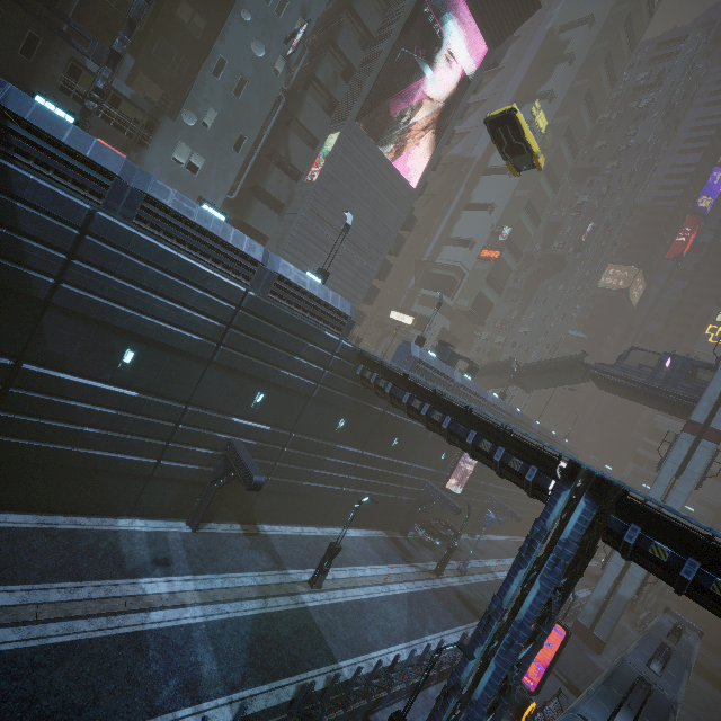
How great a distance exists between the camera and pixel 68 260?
1274 centimetres

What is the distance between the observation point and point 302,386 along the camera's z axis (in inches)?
778

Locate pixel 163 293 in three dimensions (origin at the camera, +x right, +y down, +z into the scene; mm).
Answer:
(-7864, -2682, 14422)

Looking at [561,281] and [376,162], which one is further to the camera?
[561,281]

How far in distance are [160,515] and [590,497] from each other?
729 inches

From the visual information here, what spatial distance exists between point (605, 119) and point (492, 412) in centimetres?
6679

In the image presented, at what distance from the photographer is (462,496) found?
3512 cm

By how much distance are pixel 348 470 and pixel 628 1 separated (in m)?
76.0

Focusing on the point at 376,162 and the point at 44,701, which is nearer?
the point at 44,701

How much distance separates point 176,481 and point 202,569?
4.20 meters

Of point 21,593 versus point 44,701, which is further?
point 21,593

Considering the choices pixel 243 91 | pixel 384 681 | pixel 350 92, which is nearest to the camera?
pixel 384 681

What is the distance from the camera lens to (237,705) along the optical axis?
11570 millimetres

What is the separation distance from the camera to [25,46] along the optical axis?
60.7ft

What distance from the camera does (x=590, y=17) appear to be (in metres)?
51.9

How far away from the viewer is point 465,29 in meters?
44.2

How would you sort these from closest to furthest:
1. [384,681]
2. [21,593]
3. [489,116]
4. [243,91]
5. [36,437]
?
[21,593] < [36,437] < [384,681] < [489,116] < [243,91]

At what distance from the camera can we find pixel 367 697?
13.2 m

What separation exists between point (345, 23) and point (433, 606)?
141 feet

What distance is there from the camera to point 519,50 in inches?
2339

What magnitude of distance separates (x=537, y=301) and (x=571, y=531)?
6034 cm

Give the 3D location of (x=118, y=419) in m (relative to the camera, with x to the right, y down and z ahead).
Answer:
(-10.05, 2.46, 14.99)

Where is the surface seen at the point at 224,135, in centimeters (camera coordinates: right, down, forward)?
(-928, -1536, 2464)
